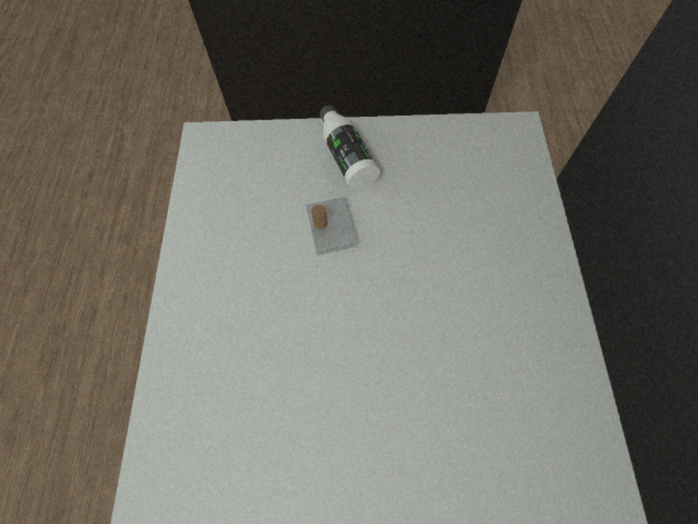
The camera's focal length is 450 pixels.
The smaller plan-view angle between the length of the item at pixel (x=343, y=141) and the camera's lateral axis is 66 degrees.
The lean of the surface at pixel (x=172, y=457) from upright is 90 degrees.
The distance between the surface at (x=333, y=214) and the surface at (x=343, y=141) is 12cm.
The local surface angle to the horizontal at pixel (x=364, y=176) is 90 degrees.
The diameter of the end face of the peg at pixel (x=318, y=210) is 2cm.
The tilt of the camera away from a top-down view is 26 degrees.
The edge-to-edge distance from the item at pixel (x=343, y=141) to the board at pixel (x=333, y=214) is 2cm.
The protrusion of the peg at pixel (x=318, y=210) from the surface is 4cm.
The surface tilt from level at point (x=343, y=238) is 1 degree.
